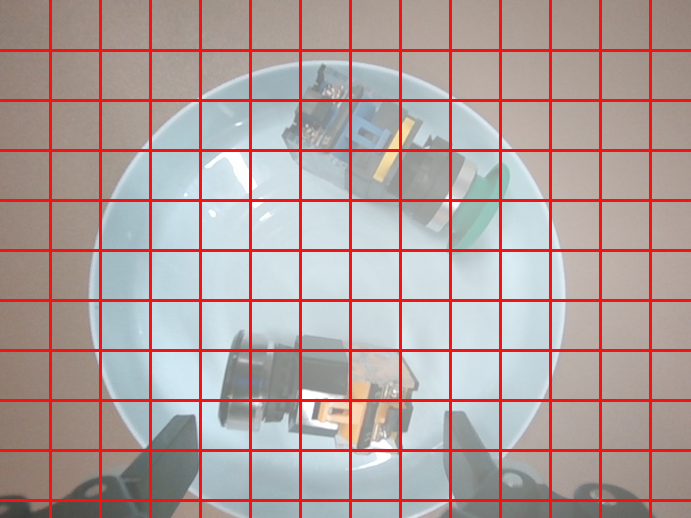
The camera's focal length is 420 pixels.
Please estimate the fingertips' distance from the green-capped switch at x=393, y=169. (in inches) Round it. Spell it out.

Four inches

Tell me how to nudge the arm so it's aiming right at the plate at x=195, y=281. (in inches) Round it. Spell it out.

Left by two inches, up by two inches

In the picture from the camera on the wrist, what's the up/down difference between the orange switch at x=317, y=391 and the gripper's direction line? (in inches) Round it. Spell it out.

Up by one inch

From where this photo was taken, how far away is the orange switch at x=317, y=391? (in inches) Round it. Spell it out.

Five inches

